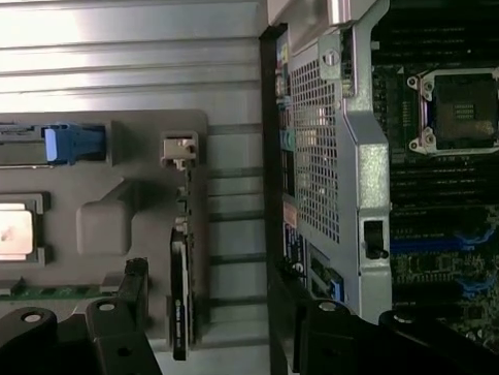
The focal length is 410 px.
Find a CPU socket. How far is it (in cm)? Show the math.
Pixel: (466, 104)
Endpoints: (462, 69), (465, 154)
Span in pixels = √((465 − 462)² + (154 − 69)²) = 85 px
Real span ≈ 7.4 cm
Distance = focal length × real span ÷ span in pixels = 410 × 7.4 ÷ 85 = 35.7 cm
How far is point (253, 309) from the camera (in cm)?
37.6
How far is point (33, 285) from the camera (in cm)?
35.9
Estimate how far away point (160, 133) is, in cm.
36.2
